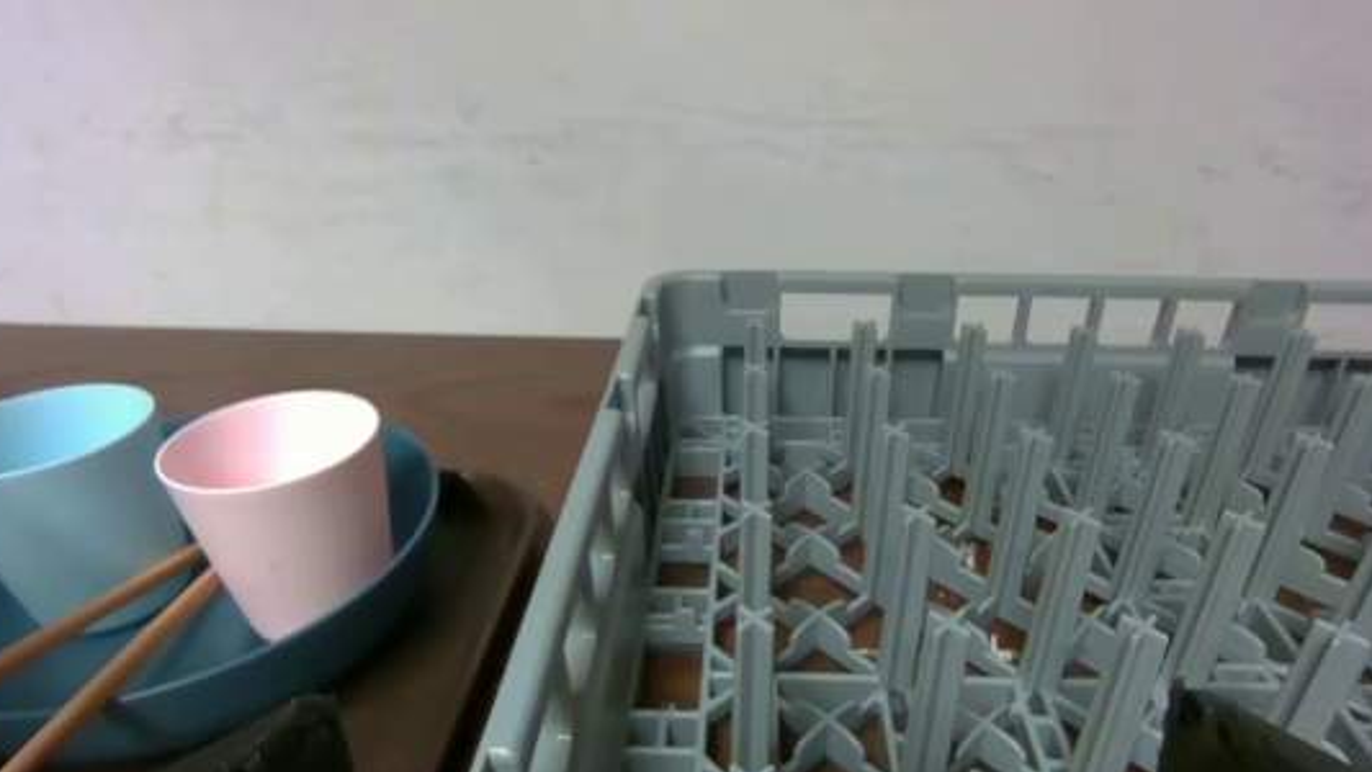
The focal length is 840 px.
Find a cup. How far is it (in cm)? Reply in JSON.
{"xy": [317, 497], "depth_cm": 29.2}
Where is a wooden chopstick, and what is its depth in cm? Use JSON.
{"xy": [186, 606], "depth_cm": 30.3}
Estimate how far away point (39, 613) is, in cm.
32.7
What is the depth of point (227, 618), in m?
0.35
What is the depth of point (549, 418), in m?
0.51
